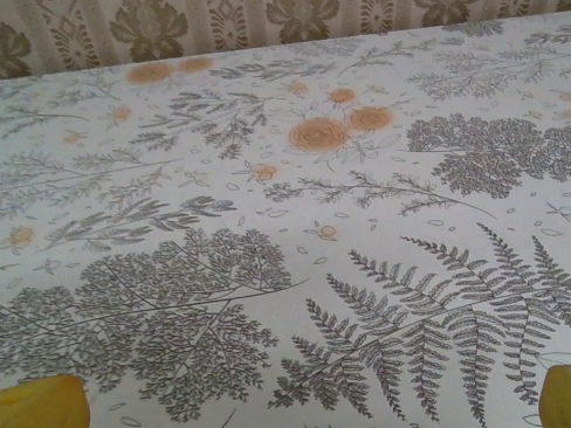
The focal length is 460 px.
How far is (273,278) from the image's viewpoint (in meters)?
0.229

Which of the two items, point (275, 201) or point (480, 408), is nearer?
point (480, 408)

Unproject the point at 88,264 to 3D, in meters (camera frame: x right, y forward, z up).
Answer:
(-0.106, 0.247, -0.027)

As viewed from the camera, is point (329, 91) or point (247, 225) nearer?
point (247, 225)

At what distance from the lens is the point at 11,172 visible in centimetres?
31.6

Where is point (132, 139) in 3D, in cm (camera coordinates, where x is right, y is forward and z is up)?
(-11.0, 33.3, 5.3)

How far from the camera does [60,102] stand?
38.4cm

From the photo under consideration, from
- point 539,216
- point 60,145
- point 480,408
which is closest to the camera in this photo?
point 480,408

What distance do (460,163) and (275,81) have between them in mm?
171

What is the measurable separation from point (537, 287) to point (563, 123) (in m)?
0.153

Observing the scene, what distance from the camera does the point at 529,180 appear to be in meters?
0.266

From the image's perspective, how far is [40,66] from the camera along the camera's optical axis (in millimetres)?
435

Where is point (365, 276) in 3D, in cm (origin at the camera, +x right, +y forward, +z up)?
(4.0, 22.5, -3.1)

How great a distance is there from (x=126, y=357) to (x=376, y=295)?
0.387ft

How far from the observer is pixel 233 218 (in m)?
0.264

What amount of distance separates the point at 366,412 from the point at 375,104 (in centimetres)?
23.3

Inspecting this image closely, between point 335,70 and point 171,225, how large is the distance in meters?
0.206

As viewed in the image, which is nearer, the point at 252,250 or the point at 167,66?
the point at 252,250

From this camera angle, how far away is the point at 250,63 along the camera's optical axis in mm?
407

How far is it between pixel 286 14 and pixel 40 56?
0.230 metres

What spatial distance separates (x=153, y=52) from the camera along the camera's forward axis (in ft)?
1.441

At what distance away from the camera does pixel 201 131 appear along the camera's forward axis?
1.095ft

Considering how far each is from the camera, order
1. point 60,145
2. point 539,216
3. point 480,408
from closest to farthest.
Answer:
point 480,408
point 539,216
point 60,145
